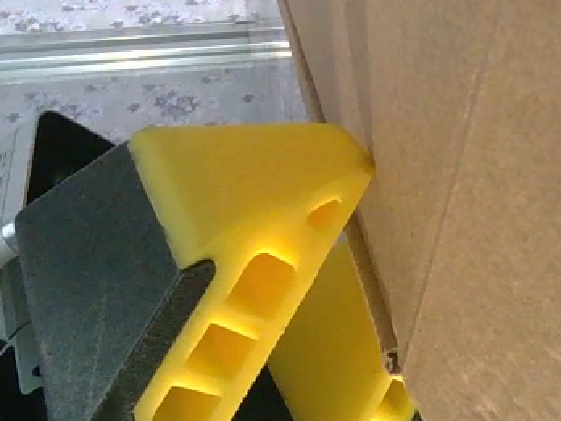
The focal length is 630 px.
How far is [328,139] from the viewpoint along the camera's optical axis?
11.3 cm

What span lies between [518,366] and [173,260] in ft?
0.165

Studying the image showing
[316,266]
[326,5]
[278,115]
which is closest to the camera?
[316,266]

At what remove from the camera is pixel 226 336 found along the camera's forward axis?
103 mm

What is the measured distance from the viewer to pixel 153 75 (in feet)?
2.499

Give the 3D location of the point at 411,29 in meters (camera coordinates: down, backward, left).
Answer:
(-0.024, -0.083, -0.017)

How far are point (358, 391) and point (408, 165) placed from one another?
6.4 centimetres

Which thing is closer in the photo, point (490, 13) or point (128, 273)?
point (490, 13)

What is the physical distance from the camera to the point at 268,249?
0.326 ft

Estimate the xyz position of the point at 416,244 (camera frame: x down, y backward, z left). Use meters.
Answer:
(0.005, -0.088, -0.019)

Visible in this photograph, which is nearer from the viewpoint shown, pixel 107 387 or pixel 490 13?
pixel 490 13

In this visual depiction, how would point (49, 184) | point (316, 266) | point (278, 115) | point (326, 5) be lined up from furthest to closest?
1. point (278, 115)
2. point (49, 184)
3. point (326, 5)
4. point (316, 266)

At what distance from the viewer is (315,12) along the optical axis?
14.2 centimetres

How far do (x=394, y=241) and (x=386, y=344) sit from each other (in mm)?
19

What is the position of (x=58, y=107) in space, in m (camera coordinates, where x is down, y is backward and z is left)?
(-0.115, -0.737, 0.246)

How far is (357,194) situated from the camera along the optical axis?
0.356 ft

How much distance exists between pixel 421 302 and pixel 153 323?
0.038 m

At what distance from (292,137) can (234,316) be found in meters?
0.034

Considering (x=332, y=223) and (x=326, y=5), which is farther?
(x=326, y=5)

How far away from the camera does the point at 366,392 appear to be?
0.133 m

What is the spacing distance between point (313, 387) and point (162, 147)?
0.067 meters

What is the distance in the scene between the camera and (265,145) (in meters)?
0.110

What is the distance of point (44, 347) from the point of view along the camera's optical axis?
4.08 inches
